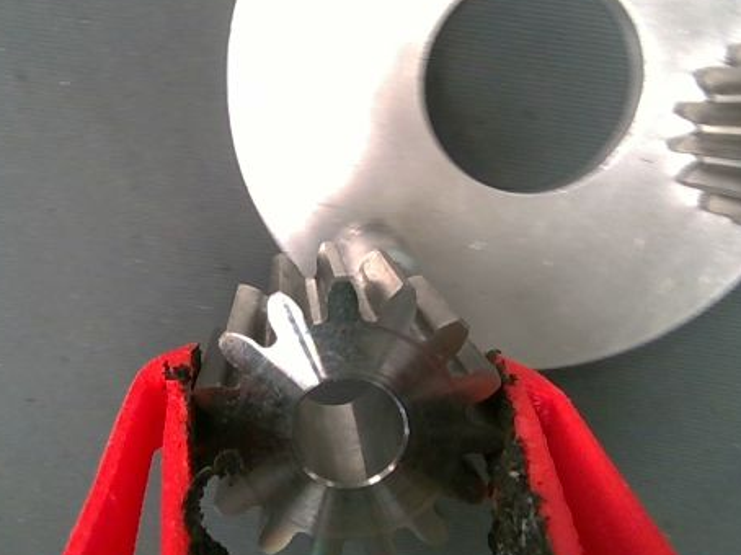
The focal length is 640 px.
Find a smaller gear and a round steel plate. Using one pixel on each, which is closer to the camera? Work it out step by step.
Smaller gear: pixel (341, 418), depth ≈ 8.3 cm
Round steel plate: pixel (399, 146), depth ≈ 15.4 cm
Comparison: 8.3 < 15.4
Closer to the camera: smaller gear
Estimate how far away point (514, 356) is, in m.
0.161
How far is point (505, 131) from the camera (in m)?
0.156
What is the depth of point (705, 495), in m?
0.173
